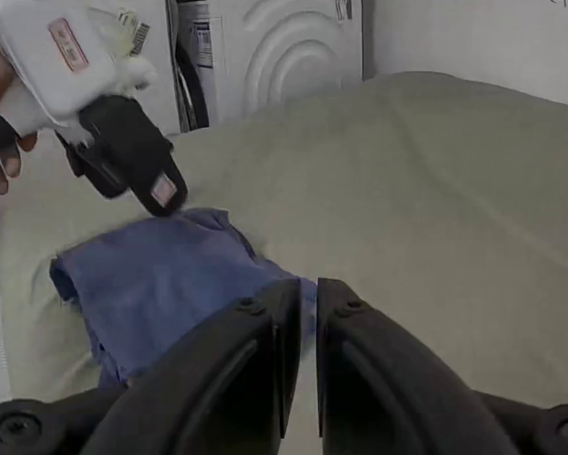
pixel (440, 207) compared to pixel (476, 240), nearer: pixel (476, 240)
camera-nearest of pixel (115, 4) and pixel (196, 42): pixel (115, 4)
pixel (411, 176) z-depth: 48.7cm
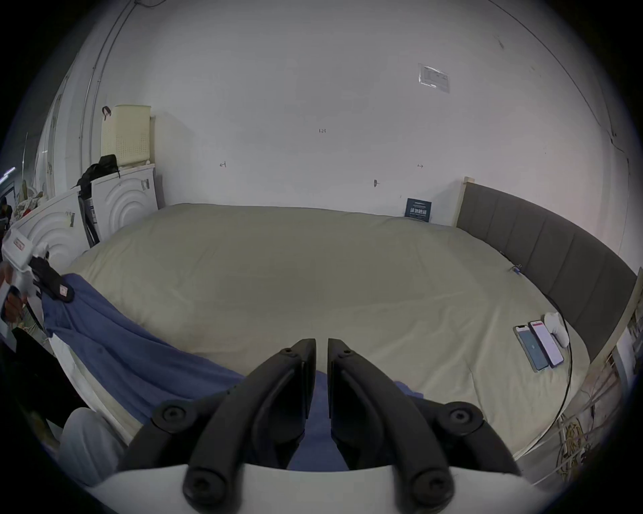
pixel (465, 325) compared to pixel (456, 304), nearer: pixel (465, 325)
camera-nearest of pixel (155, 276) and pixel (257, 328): pixel (257, 328)
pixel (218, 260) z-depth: 48.1cm
